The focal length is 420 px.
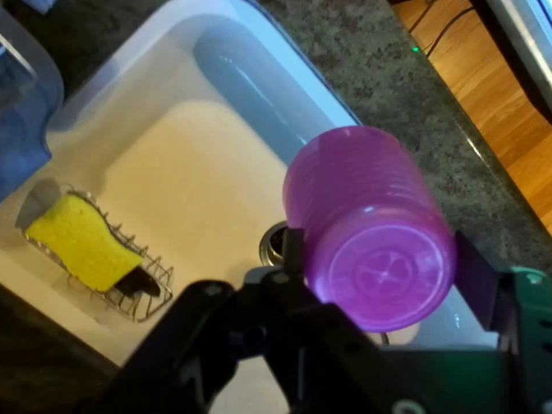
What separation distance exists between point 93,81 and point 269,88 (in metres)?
0.213

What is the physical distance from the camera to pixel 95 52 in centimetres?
37.9

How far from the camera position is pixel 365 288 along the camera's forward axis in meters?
0.156

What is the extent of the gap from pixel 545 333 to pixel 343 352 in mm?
45

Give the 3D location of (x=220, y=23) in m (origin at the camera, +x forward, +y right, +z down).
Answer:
(0.408, -0.053, -0.176)

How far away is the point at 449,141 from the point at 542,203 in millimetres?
1245

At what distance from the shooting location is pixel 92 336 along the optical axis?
1.739ft

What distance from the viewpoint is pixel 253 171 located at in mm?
644

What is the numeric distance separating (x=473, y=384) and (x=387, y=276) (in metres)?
0.072

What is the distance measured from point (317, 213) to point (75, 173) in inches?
20.67

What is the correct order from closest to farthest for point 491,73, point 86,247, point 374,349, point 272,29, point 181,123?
point 374,349 < point 272,29 < point 86,247 < point 181,123 < point 491,73

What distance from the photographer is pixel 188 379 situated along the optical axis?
0.294 ft

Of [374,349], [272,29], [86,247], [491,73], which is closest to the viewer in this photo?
[374,349]

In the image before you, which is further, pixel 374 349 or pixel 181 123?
pixel 181 123

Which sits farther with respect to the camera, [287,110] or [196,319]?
[287,110]

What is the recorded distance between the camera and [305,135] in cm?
58.0

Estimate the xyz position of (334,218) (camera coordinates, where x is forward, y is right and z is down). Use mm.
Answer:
(153, 21, 4)

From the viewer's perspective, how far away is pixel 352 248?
15.0 cm

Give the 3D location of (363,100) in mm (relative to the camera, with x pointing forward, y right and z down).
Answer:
(402, 84, -102)

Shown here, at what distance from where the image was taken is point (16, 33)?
331 millimetres

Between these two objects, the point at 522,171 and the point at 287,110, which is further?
the point at 522,171

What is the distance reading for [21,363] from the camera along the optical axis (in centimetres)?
51.3

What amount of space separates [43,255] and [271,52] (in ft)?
1.153
